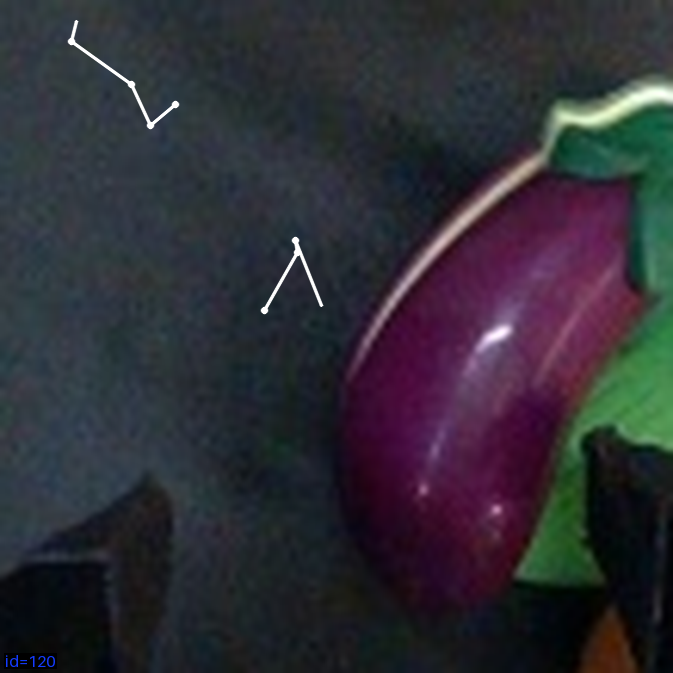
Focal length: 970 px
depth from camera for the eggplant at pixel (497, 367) That's 137 mm.
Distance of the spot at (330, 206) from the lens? The depth is 169 mm.
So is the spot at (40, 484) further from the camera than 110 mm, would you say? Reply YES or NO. YES
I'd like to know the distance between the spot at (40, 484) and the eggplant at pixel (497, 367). It's about 92 mm.
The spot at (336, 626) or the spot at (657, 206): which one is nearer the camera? Going with the spot at (657, 206).
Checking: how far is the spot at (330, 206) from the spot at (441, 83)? Around 25 mm.
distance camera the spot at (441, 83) It's 164 mm away.
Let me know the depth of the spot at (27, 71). I'd estimate 173 mm.
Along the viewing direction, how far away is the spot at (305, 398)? 174 mm.
